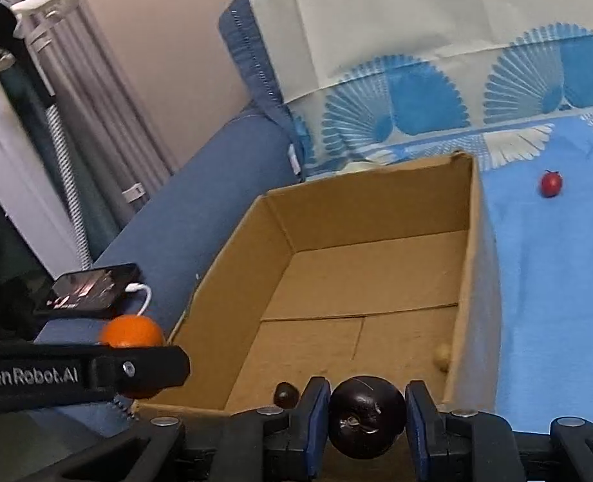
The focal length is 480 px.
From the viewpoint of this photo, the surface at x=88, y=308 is 0.500 m away.
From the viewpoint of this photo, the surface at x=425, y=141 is 0.812 m away.
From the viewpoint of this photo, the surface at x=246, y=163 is 0.778 m away.
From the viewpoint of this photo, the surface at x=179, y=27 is 1.065 m away.
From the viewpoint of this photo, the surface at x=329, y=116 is 0.846 m away.
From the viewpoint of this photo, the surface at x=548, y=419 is 0.343 m away.
